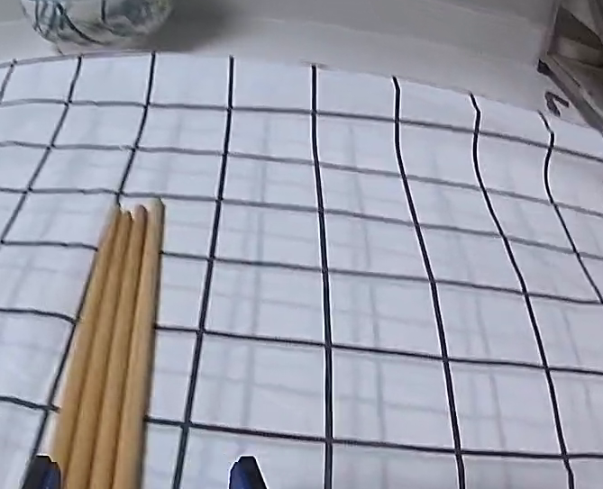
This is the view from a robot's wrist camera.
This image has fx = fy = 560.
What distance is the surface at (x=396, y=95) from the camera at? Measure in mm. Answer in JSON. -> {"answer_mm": 306}
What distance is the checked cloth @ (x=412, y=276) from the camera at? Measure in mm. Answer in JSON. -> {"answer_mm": 237}
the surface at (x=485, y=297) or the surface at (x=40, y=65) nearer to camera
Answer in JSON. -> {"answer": "surface at (x=485, y=297)"}
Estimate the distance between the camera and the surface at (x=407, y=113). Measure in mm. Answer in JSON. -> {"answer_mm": 308}
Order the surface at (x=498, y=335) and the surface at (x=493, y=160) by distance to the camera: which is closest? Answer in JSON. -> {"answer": "surface at (x=498, y=335)"}
